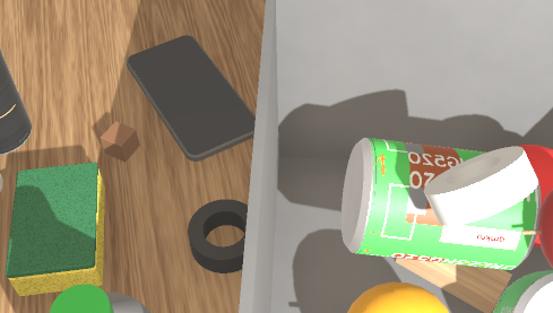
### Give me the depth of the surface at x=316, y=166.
58.6 centimeters.

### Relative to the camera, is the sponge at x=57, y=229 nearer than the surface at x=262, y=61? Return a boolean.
False

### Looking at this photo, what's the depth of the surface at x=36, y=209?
52.6 centimeters.

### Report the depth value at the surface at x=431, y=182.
41.0 centimeters.

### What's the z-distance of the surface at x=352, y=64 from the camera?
51.0 centimeters.

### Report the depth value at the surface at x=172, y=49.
67.4 centimeters.

